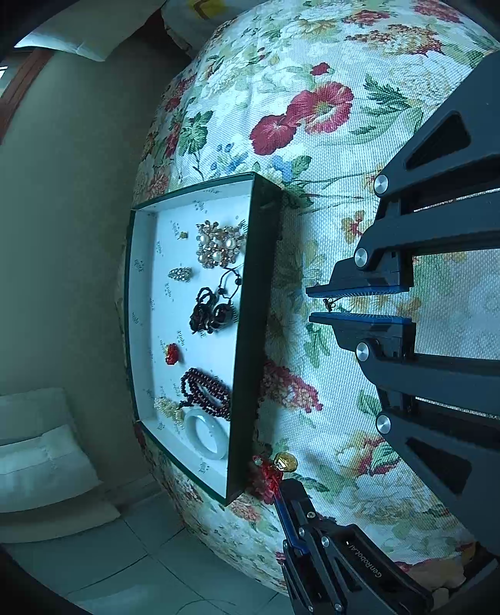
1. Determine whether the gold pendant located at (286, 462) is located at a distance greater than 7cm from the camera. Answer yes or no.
Yes
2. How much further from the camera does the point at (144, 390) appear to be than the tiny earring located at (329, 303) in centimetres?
16.8
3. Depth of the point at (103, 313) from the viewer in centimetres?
44.4
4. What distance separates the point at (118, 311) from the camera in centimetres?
40.3
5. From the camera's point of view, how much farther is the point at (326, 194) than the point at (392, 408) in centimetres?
8.3
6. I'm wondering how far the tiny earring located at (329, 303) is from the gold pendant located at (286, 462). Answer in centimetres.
12.6
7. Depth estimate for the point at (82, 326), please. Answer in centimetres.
40.6
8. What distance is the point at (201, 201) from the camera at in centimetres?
22.0
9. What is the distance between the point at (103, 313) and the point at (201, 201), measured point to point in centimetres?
38.3
